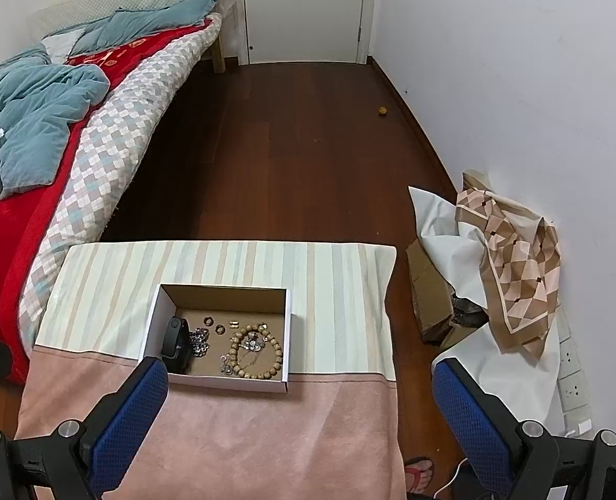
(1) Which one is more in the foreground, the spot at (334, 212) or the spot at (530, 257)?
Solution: The spot at (530, 257) is closer to the camera.
